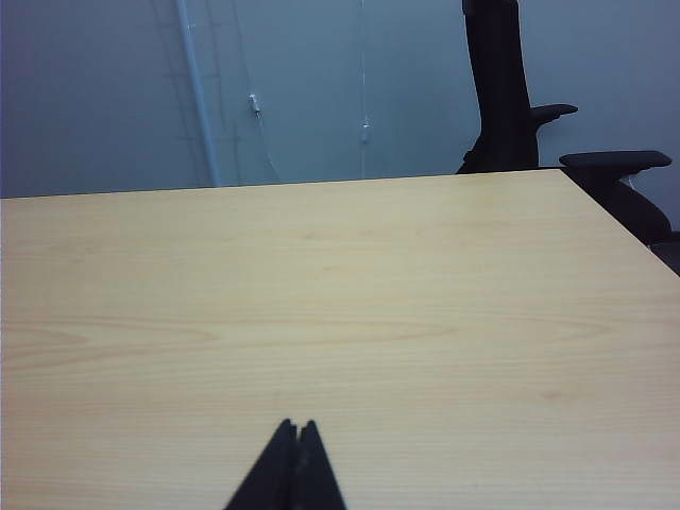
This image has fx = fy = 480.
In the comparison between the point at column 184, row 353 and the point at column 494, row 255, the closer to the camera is the point at column 184, row 353.
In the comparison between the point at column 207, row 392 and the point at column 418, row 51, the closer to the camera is the point at column 207, row 392.
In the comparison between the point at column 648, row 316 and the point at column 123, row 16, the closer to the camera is the point at column 648, row 316.
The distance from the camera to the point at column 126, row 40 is 192cm.
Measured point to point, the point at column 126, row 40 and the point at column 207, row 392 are 199cm apart.
